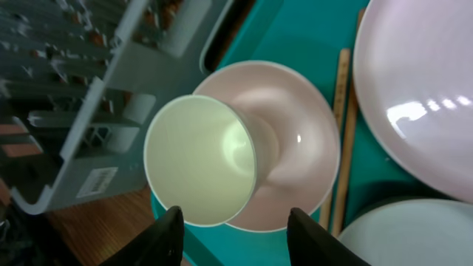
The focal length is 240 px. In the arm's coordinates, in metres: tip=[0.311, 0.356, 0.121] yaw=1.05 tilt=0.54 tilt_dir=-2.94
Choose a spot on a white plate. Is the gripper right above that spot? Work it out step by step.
White plate: at (421, 97)
Going straight down, the gripper lands at: (285, 169)
Error right in the image ≈ 0.092 m
Error up in the image ≈ 0.056 m
Image right, in the arm's axes = (cos(yaw), sin(yaw)) = (cos(1.05), sin(1.05)) = (0.498, 0.867)
Image up, in the arm's axes = (-sin(yaw), cos(yaw)) = (-0.867, 0.498)
Move = error right × image right + error up × image up = 0.092 × (0.498, 0.867) + 0.056 × (-0.867, 0.498) = (-0.003, 0.108) m
New position = tip + move = (0.311, 0.356) + (-0.003, 0.108) = (0.308, 0.464) m
Length of the move = √((-0.003)² + 0.108²) = 0.108 m
Lined up (within 0.02 m)? 0.108 ≥ 0.02, so no
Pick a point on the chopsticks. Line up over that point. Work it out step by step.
Chopsticks: at (348, 140)
Going straight down, the gripper lands at: (285, 169)
Error right in the image ≈ 0.047 m
Error up in the image ≈ 0.026 m
Image right, in the arm's axes = (cos(yaw), sin(yaw)) = (cos(1.05), sin(1.05)) = (0.498, 0.867)
Image up, in the arm's axes = (-sin(yaw), cos(yaw)) = (-0.867, 0.498)
Move = error right × image right + error up × image up = 0.047 × (0.498, 0.867) + 0.026 × (-0.867, 0.498) = (0.001, 0.054) m
New position = tip + move = (0.311, 0.356) + (0.001, 0.054) = (0.312, 0.410) m
Length of the move = √(0.001² + 0.054²) = 0.054 m
Lined up before the move (within 0.02 m)? 0.054 ≥ 0.02, so no
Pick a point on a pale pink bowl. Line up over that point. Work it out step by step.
Pale pink bowl: at (295, 148)
Going straight down, the gripper lands at: (285, 169)
Error right in the image ≈ 0.008 m
Error up in the image ≈ 0.017 m
Image right, in the arm's axes = (cos(yaw), sin(yaw)) = (cos(1.05), sin(1.05)) = (0.498, 0.867)
Image up, in the arm's axes = (-sin(yaw), cos(yaw)) = (-0.867, 0.498)
Move = error right × image right + error up × image up = 0.008 × (0.498, 0.867) + 0.017 × (-0.867, 0.498) = (-0.011, 0.015) m
New position = tip + move = (0.311, 0.356) + (-0.011, 0.015) = (0.300, 0.371) m
Length of the move = √((-0.011)² + 0.015²) = 0.019 m
Lined up before the move (within 0.02 m)? 0.019 < 0.02, so yes
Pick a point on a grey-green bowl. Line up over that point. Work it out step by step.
Grey-green bowl: at (406, 240)
Going straight down, the gripper lands at: (285, 169)
Error right in the image ≈ 0.086 m
Error up in the image ≈ -0.043 m
Image right, in the arm's axes = (cos(yaw), sin(yaw)) = (cos(1.05), sin(1.05)) = (0.498, 0.867)
Image up, in the arm's axes = (-sin(yaw), cos(yaw)) = (-0.867, 0.498)
Move = error right × image right + error up × image up = 0.086 × (0.498, 0.867) + (-0.043) × (-0.867, 0.498) = (0.080, 0.053) m
New position = tip + move = (0.311, 0.356) + (0.080, 0.053) = (0.391, 0.409) m
Length of the move = √(0.080² + 0.053²) = 0.096 m
Lined up before the move (within 0.02 m)? 0.096 ≥ 0.02, so no
